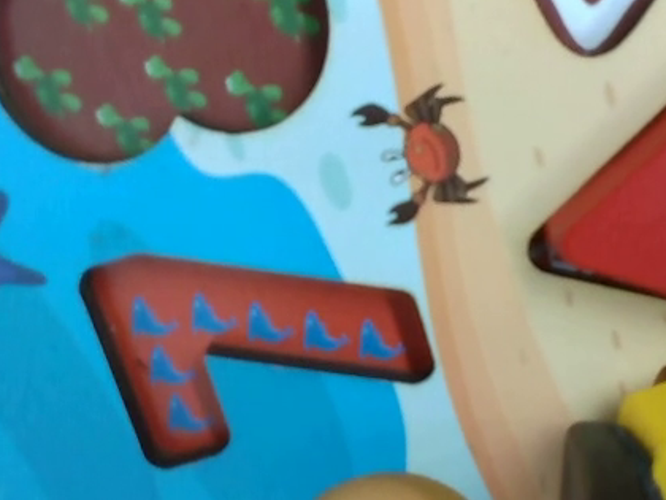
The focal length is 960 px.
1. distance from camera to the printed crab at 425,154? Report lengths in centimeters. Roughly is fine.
11 cm
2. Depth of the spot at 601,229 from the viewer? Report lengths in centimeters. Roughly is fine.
10 cm
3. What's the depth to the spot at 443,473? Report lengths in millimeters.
114 mm
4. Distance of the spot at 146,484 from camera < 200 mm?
yes
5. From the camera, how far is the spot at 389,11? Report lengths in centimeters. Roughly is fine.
10 cm
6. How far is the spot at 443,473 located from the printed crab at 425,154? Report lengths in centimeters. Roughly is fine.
4 cm
